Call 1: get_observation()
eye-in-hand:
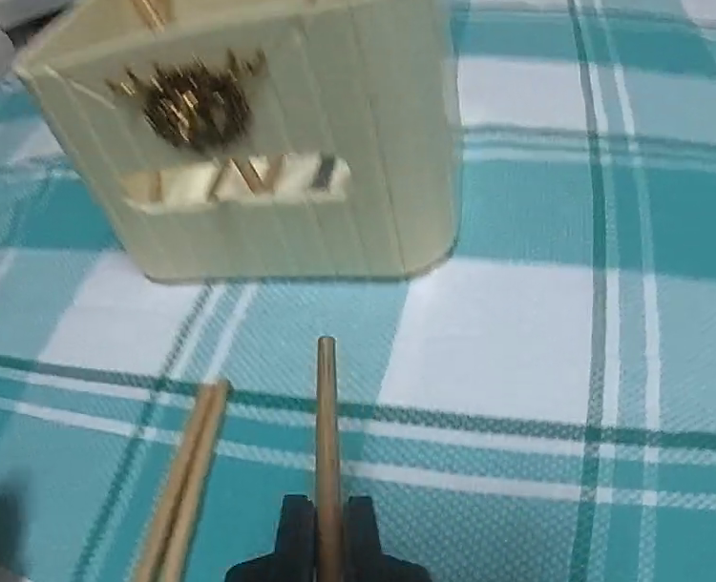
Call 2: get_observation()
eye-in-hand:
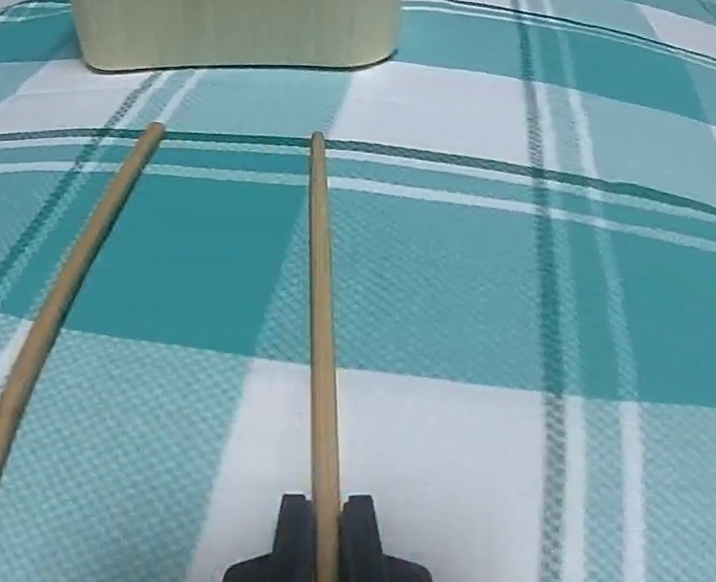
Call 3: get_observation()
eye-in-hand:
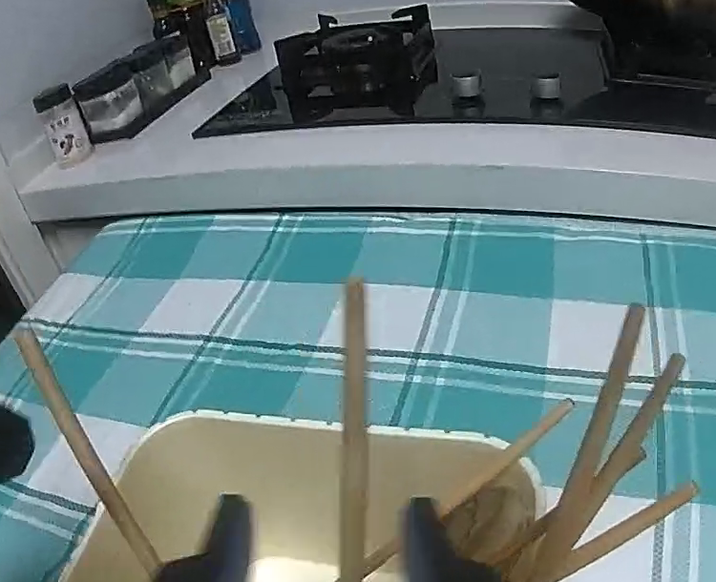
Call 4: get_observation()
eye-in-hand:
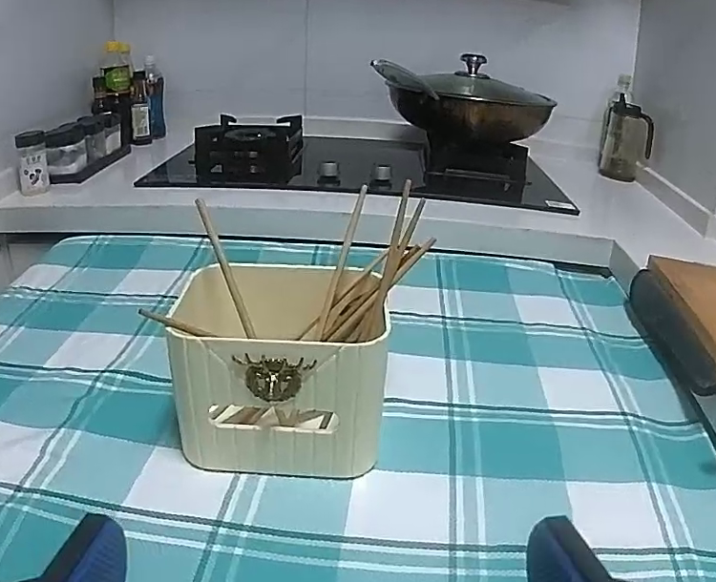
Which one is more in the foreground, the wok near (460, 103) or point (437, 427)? Point (437, 427).
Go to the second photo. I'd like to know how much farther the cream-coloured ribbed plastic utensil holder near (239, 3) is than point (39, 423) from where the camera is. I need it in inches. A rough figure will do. 4 in.
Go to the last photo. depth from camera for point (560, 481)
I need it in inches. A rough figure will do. 18 in.
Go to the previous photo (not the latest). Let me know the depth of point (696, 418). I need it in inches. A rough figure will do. 13 in.
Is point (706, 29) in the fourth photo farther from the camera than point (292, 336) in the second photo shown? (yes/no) Yes.
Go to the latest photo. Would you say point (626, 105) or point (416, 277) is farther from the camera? Point (626, 105).
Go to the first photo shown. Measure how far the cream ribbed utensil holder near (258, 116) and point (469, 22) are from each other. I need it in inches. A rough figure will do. 11 in.
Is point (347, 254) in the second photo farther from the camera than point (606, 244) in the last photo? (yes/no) No.
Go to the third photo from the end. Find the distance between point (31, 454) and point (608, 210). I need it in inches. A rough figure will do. 8 in.
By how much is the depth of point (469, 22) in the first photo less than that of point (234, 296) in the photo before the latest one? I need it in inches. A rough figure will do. 5 in.
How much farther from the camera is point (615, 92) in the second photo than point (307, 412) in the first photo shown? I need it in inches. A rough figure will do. 2 in.
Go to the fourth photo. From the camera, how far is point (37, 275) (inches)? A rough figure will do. 30 in.
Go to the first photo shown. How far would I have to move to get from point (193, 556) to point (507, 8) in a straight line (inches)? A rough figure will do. 17 in.
